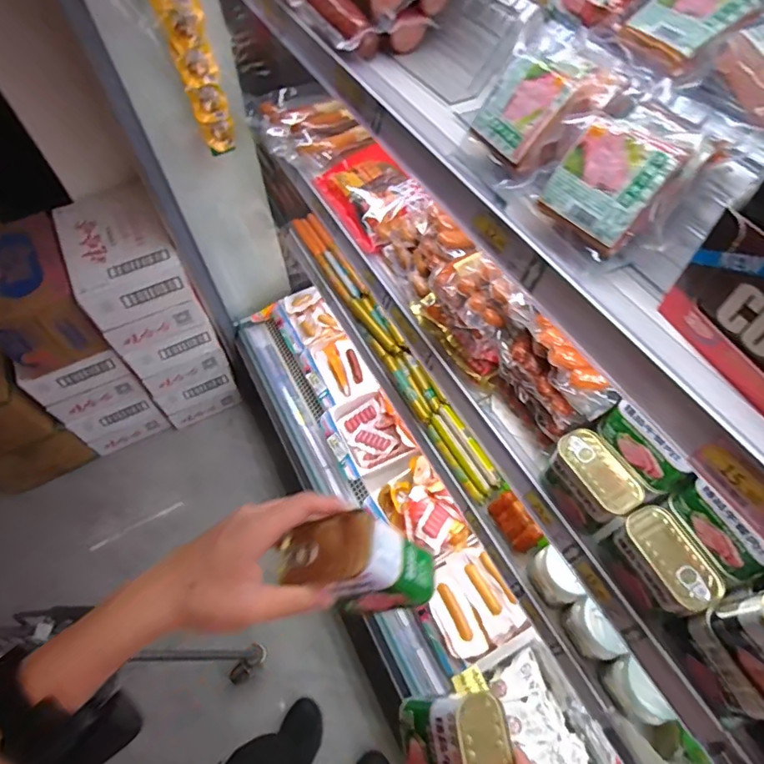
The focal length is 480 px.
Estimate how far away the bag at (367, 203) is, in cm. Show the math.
Edges: (330, 167), (389, 242)
Real span ~ 17.6 cm
Span in the image = sqrt((389 - 330)**2 + (242 - 167)**2) = 95 px
Depth = focal length * real span / span in the image = 480 * 17.6 / 95 = 88.9 cm
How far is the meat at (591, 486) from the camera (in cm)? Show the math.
Edges: (561, 437), (624, 516)
Real span ~ 11.8 cm
Span in the image = sqrt((624 - 561)**2 + (516 - 437)**2) = 101 px
Depth = focal length * real span / span in the image = 480 * 11.8 / 101 = 56.1 cm
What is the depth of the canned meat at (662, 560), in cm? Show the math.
Edges: (632, 512), (707, 609)
Real span ~ 13.2 cm
Span in the image = sqrt((707 - 632)**2 + (609 - 512)**2) = 123 px
Depth = focal length * real span / span in the image = 480 * 13.2 / 123 = 51.5 cm
